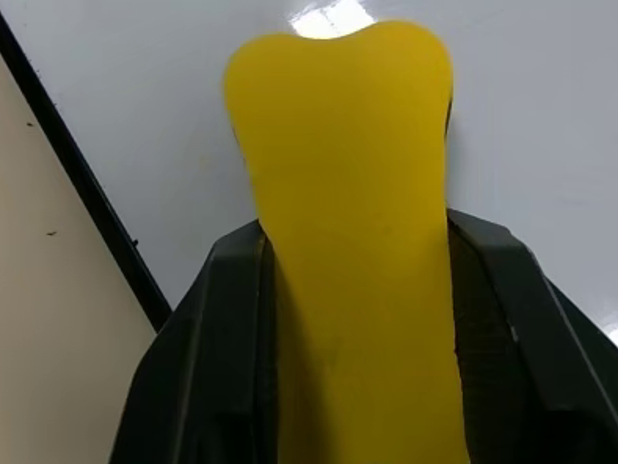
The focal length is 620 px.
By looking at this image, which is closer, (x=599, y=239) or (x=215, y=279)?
(x=215, y=279)

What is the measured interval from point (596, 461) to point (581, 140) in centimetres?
6.8

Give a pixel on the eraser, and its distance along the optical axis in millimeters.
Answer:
(350, 281), 91 millimeters

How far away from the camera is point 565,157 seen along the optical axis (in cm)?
11.4

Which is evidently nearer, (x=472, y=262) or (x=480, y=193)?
(x=472, y=262)

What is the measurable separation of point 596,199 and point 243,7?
0.080 m

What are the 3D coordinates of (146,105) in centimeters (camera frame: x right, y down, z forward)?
(-3.4, -2.6, 12.6)

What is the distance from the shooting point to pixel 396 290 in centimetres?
9.1

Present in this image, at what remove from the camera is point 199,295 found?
0.077m

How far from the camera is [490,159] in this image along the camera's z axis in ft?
0.381

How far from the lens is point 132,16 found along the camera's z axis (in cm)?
13.0

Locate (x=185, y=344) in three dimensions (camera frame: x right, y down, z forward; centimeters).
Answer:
(-1.4, 1.3, 7.0)

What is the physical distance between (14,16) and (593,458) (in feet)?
0.462

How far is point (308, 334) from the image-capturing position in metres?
0.091

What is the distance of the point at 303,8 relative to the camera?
0.127m

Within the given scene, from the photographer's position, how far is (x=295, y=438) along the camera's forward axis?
0.093 metres

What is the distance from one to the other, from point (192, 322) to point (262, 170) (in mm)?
29
